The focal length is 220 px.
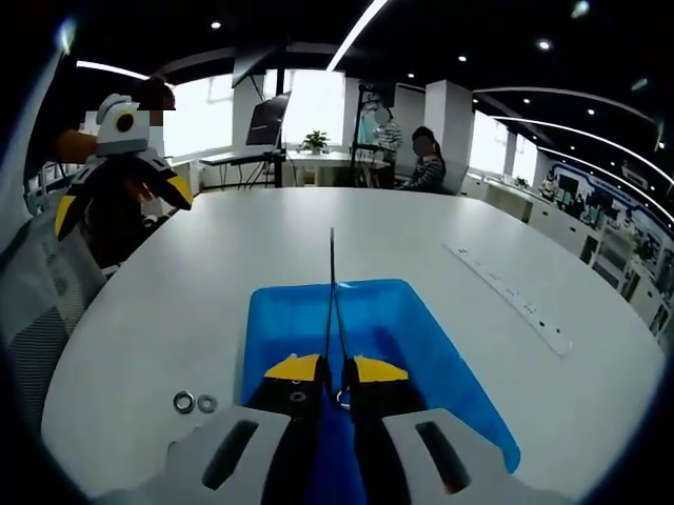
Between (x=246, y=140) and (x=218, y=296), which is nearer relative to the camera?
(x=218, y=296)

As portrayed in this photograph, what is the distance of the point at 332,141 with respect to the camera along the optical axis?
3958 millimetres

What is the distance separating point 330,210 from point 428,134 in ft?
5.897

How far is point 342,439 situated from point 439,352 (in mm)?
83

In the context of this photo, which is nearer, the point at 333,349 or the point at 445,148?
the point at 333,349

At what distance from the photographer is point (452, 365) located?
110 mm

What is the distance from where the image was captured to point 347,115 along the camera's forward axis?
375.0 centimetres

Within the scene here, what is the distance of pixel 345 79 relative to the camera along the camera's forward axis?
3.372m

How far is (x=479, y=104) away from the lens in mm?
3416

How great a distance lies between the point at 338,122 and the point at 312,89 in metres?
0.872

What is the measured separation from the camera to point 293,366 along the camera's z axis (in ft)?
0.303

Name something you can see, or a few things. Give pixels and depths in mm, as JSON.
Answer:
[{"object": "tweezers", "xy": [332, 285], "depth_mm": 164}, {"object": "container", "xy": [432, 359], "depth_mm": 129}]

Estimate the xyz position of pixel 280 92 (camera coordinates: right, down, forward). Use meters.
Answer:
(-0.246, -0.710, 0.742)

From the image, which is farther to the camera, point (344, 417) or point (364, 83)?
point (364, 83)

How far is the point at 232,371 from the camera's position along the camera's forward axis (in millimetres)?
141

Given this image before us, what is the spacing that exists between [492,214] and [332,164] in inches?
66.78

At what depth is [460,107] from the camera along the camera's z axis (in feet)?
9.935

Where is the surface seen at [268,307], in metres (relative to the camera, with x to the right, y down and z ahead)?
(-0.050, 0.037, 0.152)
